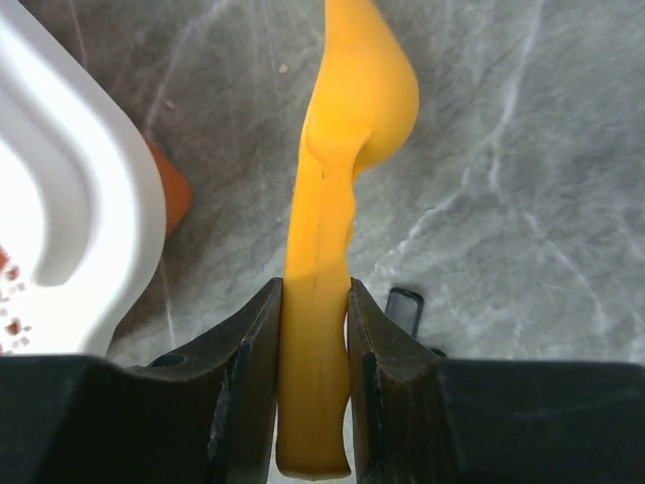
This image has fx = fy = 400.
Only counting the approach direction, the yellow scoop is forward of the fingertip plane by 6 cm.
To grasp the yellow scoop, the jaws have to slide right.
